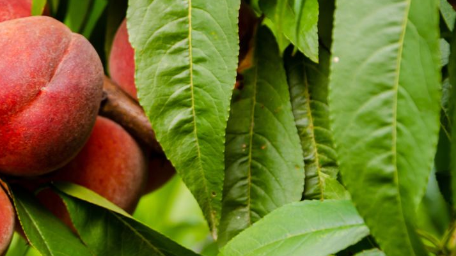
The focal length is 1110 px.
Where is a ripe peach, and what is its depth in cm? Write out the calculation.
Position in the image: (109, 166)
Endpoints: (83, 148), (143, 189)
Apparent span = √((143 - 83)² + (189 - 148)²) = 73 px
Real span ≈ 3.2 cm
Depth = focal length · real span / apparent span = 1110 · 3.2 / 73 = 48.7 cm
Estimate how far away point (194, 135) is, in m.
0.430
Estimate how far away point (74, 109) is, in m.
0.449
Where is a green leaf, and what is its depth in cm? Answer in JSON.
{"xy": [187, 23], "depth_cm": 43.9}
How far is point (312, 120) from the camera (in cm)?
47.9
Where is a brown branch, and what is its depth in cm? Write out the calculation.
Position in the image: (128, 115)
Endpoints: (103, 87), (162, 154)
Apparent span = √((162 - 103)² + (154 - 87)²) = 89 px
Real span ≈ 4.1 cm
Depth = focal length · real span / apparent span = 1110 · 4.1 / 89 = 51.1 cm
